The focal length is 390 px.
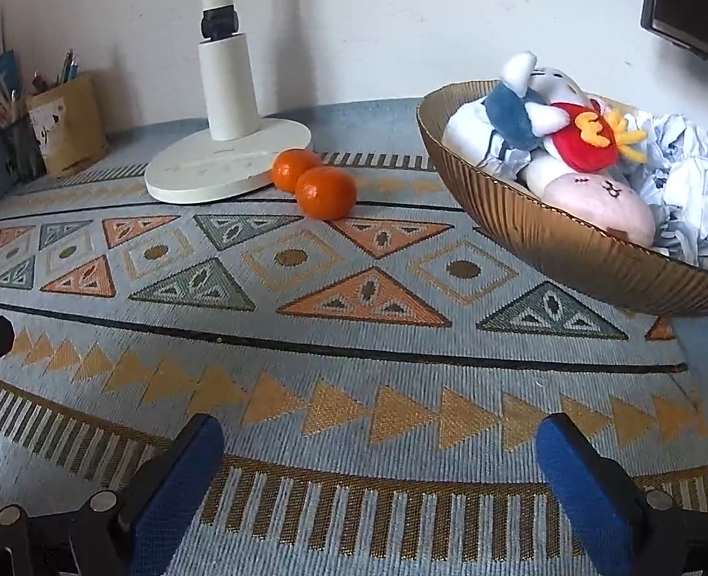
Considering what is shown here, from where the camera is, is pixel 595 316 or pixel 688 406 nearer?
pixel 688 406

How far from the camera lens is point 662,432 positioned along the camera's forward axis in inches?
5.04

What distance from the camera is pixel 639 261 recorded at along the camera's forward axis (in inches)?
4.51

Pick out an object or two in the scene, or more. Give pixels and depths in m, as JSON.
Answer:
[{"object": "patterned mat", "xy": [347, 364], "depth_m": 0.172}, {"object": "desk lamp", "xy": [226, 162], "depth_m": 0.305}]

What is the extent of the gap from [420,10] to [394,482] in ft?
1.271

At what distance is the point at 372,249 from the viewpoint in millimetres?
232

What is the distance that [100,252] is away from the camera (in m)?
0.252

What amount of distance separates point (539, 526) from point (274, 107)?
1.440 ft

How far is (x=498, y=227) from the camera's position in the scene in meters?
0.173

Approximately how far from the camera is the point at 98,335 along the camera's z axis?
0.623ft

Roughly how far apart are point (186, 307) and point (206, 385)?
0.057m

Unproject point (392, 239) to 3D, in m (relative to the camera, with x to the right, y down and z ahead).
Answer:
(0.024, -0.030, 0.240)

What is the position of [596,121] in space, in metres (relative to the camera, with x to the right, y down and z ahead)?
(0.113, -0.080, 0.145)

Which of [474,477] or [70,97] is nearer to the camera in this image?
[474,477]

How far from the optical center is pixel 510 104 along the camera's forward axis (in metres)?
0.157

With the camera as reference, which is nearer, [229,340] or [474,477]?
[474,477]

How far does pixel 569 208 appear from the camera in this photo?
0.453 feet

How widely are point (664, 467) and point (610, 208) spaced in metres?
0.116
